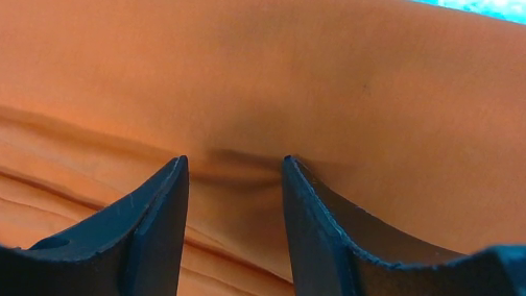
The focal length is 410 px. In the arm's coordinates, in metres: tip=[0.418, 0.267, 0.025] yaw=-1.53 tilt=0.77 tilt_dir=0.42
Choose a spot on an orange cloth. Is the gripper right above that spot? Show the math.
Orange cloth: at (75, 54)
Going straight down, the gripper lands at: (241, 162)
Error right in the image: about -0.074 m
Error up in the image: about 0.041 m
Image right, in the arm's axes = (cos(yaw), sin(yaw)) = (cos(-1.53), sin(-1.53)) = (0.041, -0.999)
Image up, in the arm's axes = (-sin(yaw), cos(yaw)) = (0.999, 0.041)
Move = error right * image right + error up * image up = -0.074 * (0.041, -0.999) + 0.041 * (0.999, 0.041) = (0.038, 0.076) m
Goal = tip + move = (0.418, 0.267) + (0.038, 0.076) = (0.456, 0.343) m
Distance to move = sqrt(0.038^2 + 0.076^2) = 0.085 m
Lined up (within 0.02 m)? 0.085 >= 0.02, so no
